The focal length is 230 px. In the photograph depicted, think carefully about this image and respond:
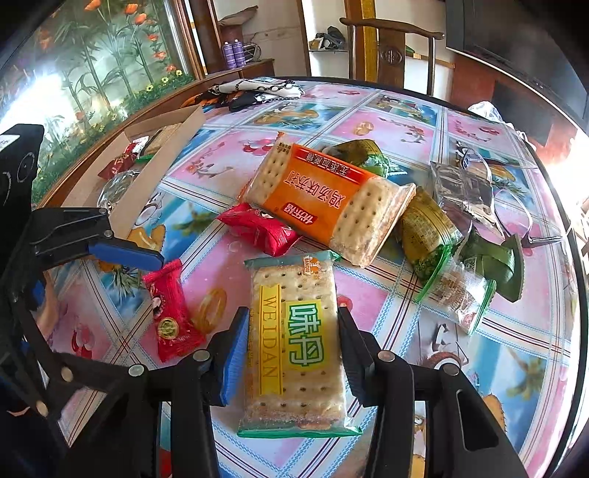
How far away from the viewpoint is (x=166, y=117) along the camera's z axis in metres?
0.321

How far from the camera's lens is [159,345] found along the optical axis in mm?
113

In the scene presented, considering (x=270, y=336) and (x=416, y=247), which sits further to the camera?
(x=416, y=247)

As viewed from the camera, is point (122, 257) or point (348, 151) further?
point (348, 151)

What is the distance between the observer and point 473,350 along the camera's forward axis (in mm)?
97

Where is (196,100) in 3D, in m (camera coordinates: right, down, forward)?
(-0.230, -0.374, 0.422)

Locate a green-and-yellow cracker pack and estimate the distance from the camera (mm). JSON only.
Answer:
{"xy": [295, 342], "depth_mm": 103}

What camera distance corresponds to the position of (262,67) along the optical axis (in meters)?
1.202

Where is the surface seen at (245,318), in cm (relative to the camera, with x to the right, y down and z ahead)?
(-2.2, 3.2, 10.7)

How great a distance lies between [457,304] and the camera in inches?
4.11

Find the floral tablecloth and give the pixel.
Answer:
(479, 349)

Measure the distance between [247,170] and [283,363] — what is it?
194 mm

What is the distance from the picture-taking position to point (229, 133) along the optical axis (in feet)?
0.979

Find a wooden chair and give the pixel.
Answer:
(390, 52)

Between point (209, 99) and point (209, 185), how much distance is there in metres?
0.370

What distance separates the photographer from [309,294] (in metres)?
0.117

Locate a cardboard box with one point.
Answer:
(147, 162)

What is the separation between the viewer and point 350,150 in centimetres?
19.7

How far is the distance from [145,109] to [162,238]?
1192mm

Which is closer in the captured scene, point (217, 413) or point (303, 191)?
point (217, 413)

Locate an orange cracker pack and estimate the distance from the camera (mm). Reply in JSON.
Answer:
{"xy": [328, 199], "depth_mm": 140}

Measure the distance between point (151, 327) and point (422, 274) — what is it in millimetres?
190
